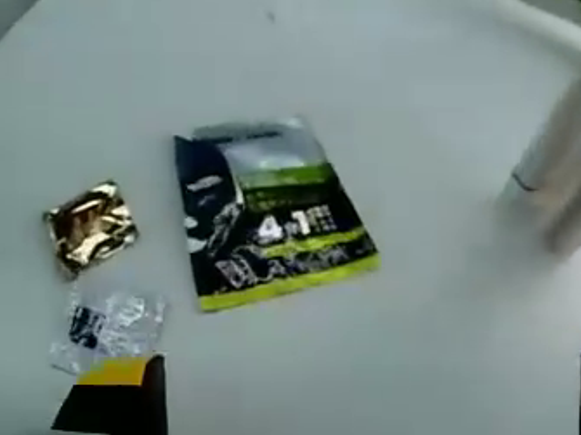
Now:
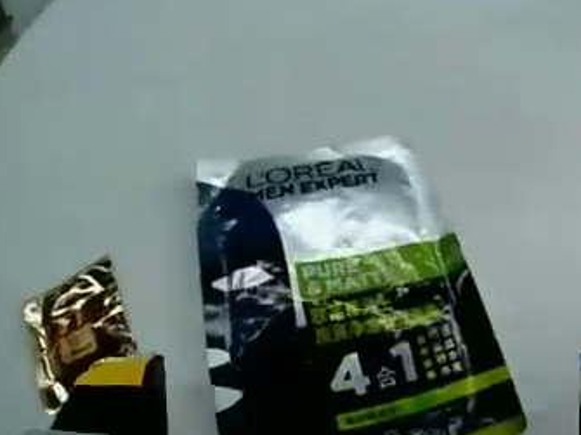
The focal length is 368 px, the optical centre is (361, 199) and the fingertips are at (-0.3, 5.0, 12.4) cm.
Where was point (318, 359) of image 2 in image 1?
[251, 222]
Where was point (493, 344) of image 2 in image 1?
[355, 216]
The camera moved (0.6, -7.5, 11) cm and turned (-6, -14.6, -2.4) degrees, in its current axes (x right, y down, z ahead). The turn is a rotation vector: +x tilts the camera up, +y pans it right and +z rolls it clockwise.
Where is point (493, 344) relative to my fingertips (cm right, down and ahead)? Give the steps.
In image 1: (355, 216)
Lens distortion: too large to triangulate
Depth by eye ≈ 14.0 cm
Right of the camera ≈ 5.6 cm
Down from the camera ≈ 6.1 cm
From the fingertips = (right, down, depth) - fingertips = (5.6, 6.1, 14.0) - (-0.3, 5.0, 12.4) = (5.9, 1.1, 1.6) cm
Between the fingers? no
